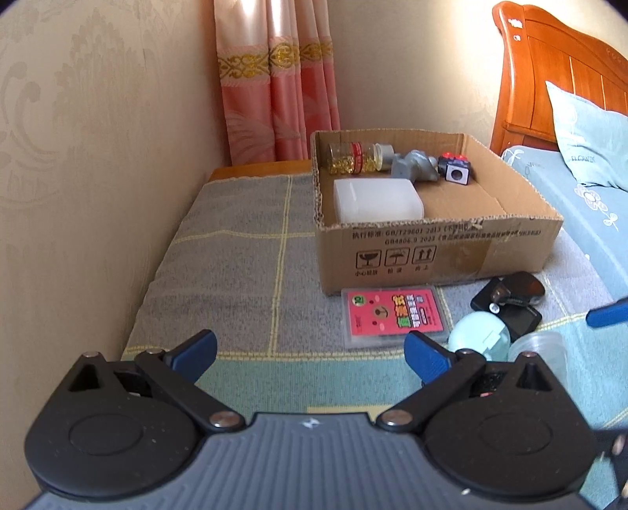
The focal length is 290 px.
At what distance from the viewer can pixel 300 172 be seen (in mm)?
430

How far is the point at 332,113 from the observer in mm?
698

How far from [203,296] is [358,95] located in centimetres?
94.8

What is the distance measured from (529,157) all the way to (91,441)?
113.9cm

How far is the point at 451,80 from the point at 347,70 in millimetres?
395

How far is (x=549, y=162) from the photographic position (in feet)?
2.35

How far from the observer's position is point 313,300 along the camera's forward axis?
0.833 ft

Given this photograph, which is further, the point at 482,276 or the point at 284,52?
the point at 284,52

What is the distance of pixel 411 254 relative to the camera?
8.77 inches

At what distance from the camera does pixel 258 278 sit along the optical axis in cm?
27.6

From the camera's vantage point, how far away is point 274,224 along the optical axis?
0.34 metres

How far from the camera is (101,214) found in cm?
21.5

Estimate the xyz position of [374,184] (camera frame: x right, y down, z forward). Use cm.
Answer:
(6.3, -7.9, 27.6)

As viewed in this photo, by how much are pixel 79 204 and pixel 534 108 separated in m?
1.24

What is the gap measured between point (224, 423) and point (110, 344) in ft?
0.75

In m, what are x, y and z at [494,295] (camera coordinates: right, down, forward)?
(0.157, 0.026, 0.212)

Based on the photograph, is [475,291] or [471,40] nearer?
[475,291]

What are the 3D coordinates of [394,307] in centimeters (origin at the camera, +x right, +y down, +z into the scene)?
(6.9, 3.6, 23.1)

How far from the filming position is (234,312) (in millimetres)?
247

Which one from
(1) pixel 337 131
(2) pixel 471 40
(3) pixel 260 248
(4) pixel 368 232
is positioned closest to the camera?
(4) pixel 368 232

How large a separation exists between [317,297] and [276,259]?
6.4cm

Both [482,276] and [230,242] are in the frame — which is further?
[230,242]

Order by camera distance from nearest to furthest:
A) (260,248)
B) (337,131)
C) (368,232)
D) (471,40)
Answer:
(368,232), (260,248), (337,131), (471,40)
